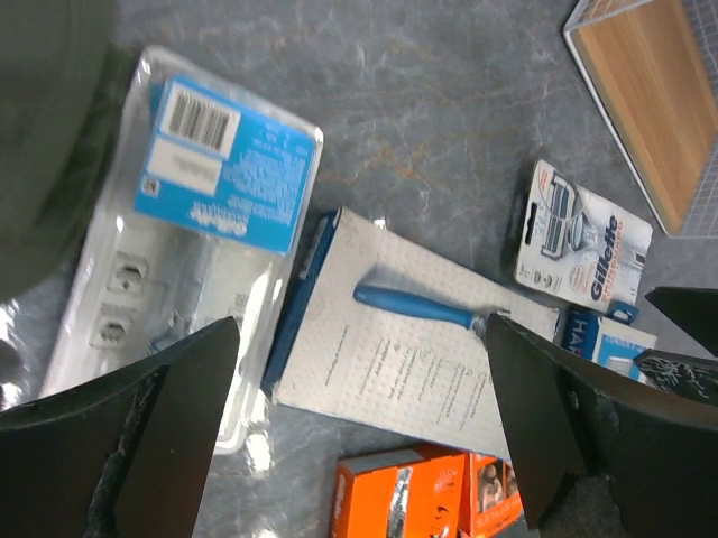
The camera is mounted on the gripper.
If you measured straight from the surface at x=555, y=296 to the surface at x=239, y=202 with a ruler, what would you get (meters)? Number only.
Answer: 0.287
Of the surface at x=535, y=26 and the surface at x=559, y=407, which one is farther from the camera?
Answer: surface at x=535, y=26
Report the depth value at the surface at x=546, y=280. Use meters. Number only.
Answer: 0.375
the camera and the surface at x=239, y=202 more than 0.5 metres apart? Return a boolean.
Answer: False
